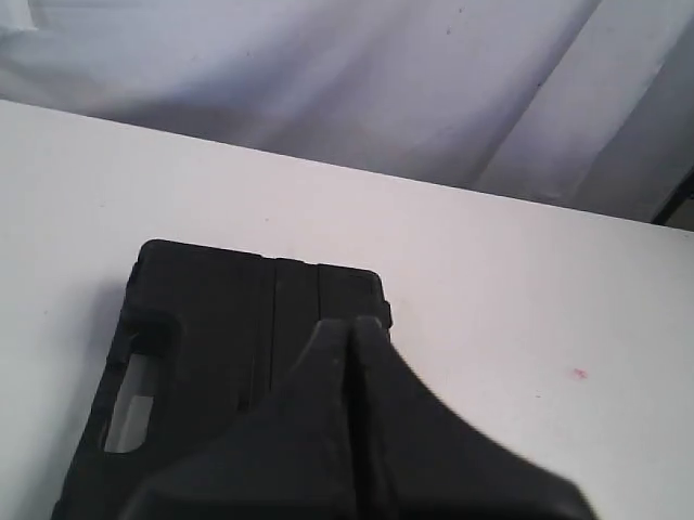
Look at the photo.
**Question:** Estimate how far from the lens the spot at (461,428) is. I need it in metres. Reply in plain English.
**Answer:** The range from the camera to the spot at (461,428) is 0.074 metres.

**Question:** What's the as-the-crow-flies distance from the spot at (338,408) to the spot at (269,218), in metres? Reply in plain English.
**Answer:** The direct distance between the spot at (338,408) and the spot at (269,218) works out to 0.522 metres.

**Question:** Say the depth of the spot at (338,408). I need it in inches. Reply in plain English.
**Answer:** The spot at (338,408) appears at a camera distance of 3.1 inches.

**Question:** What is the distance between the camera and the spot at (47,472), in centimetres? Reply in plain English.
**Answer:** The spot at (47,472) has a depth from the camera of 35.3 centimetres.

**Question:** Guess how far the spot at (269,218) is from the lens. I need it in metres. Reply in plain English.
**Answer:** From the lens, the spot at (269,218) is about 0.592 metres away.

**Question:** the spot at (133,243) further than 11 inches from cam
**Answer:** Yep.

